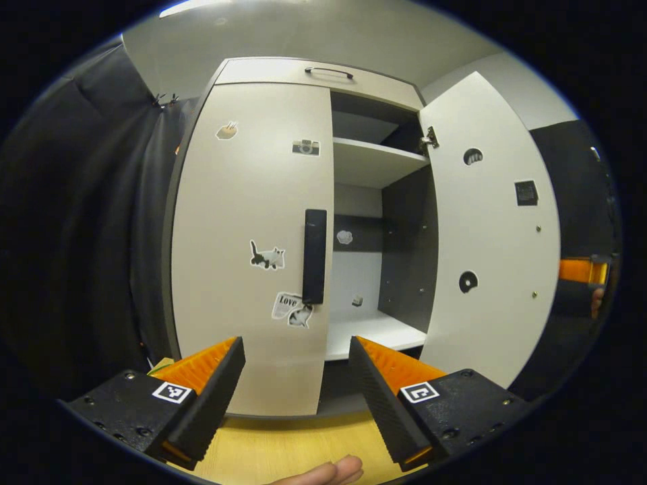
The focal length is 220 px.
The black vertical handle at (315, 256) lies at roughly 282 millimeters from the camera.
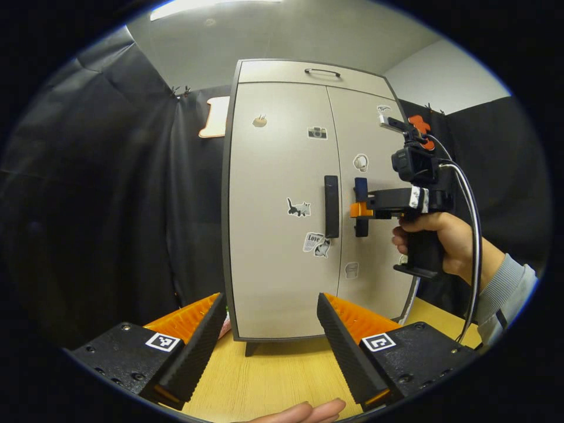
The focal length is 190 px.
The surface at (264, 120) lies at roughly 392 millimeters from the camera.
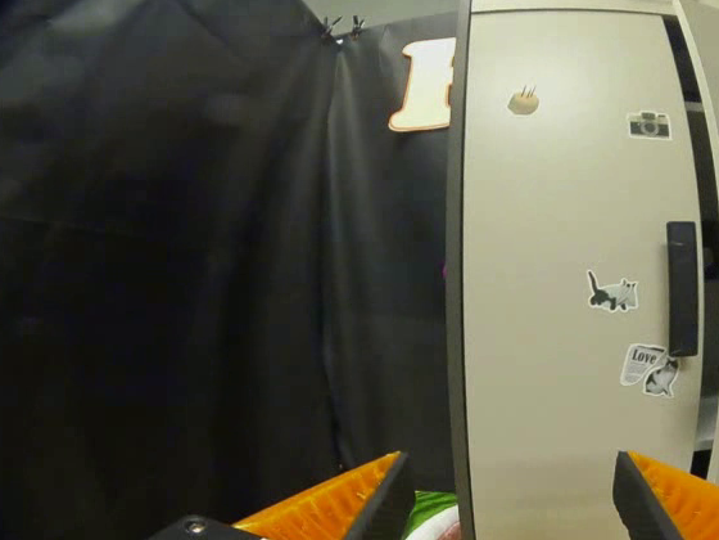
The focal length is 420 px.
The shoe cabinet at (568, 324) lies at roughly 341 millimeters from the camera.
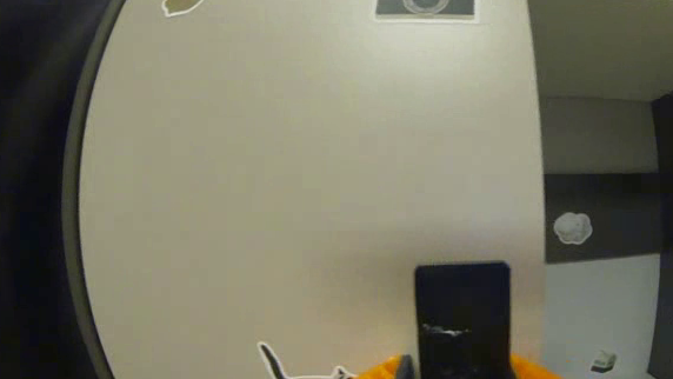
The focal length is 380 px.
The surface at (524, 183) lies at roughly 122 millimeters from the camera.
